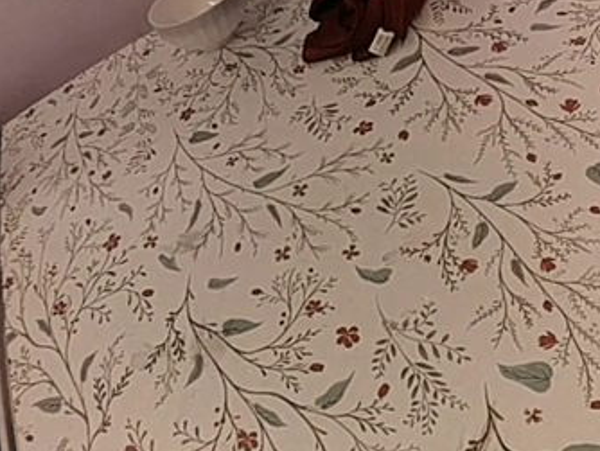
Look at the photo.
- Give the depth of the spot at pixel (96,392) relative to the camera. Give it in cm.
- 44.7 cm
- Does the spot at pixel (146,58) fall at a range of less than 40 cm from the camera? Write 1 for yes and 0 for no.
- 0
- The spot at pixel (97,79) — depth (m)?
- 0.755 m
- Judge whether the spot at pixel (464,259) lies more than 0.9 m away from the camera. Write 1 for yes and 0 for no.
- 0
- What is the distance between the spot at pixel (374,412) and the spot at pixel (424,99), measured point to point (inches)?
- 10.9 in
